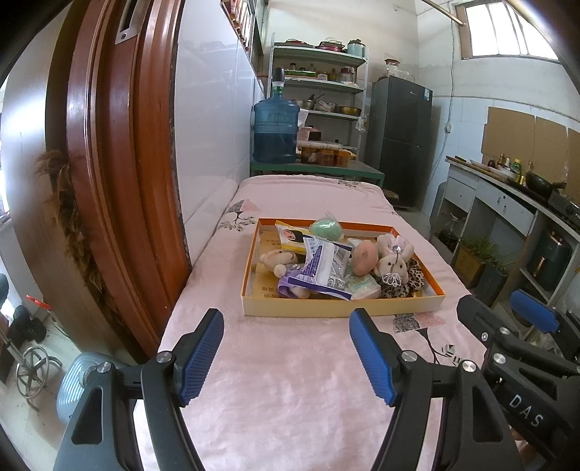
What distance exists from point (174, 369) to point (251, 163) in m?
1.242

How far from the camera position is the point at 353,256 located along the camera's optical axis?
0.305 meters

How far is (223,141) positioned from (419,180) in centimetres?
234.8

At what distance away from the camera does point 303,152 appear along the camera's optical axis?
3.971 feet

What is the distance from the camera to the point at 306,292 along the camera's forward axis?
282 millimetres

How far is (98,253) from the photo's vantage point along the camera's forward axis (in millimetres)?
240

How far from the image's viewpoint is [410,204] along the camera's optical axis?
2254 mm

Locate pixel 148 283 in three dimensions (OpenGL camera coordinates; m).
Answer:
(-0.200, -0.044, -0.272)

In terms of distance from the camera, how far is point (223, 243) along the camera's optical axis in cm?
41.7

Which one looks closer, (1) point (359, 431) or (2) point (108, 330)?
(1) point (359, 431)

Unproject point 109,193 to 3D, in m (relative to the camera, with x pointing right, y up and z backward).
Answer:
(-0.215, 0.071, -0.198)

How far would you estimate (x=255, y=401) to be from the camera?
6.88 inches

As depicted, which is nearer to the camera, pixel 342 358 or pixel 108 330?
pixel 342 358

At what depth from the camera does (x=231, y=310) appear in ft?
0.901

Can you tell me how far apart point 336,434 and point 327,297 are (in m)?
0.177

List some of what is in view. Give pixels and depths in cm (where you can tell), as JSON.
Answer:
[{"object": "blue water jug", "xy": [275, 132]}, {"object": "small bear plush", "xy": [277, 259], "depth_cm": 31.7}, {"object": "green round sponge", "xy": [326, 229], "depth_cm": 34.9}, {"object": "dark fridge", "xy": [398, 137], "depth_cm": 183.2}, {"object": "pink plush bunny", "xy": [393, 259], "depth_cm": 29.6}, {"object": "shallow orange-rimmed cardboard tray", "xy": [326, 308], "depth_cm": 26.3}]

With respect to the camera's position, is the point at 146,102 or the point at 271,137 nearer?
the point at 146,102

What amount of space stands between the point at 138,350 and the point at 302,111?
5.357ft
